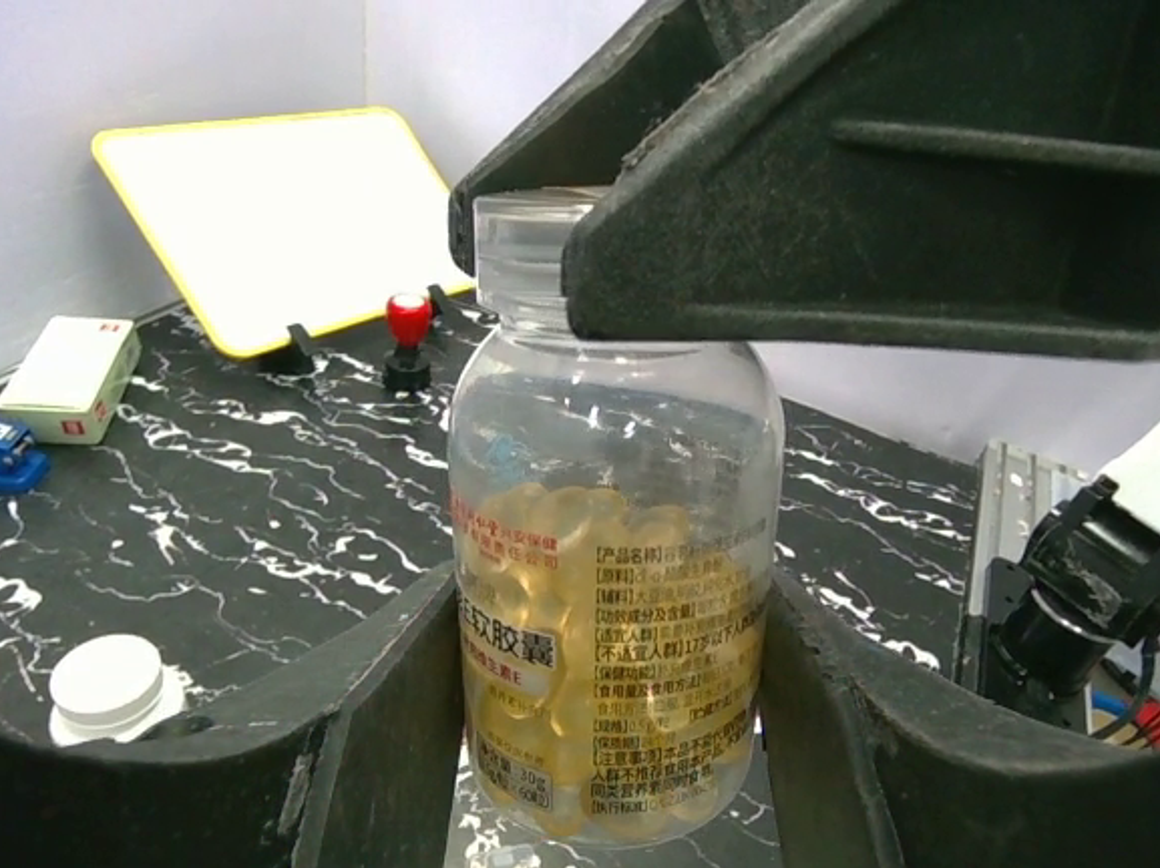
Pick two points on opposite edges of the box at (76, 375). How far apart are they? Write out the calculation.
Real span ≈ 6.9 cm
Endpoints: (32, 346), (118, 403)
Apparent span = √((118 − 32)² + (403 − 346)²) = 103 px
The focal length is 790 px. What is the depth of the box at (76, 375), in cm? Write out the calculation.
Distance = focal length × real span / apparent span = 790 × 6.9 / 103 = 52.9 cm
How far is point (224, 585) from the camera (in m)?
0.472
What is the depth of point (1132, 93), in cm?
9.9
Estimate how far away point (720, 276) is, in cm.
8.8
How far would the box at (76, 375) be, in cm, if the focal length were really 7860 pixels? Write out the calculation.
Distance = focal length × real span / apparent span = 7860 × 6.9 / 103 = 526.5 cm
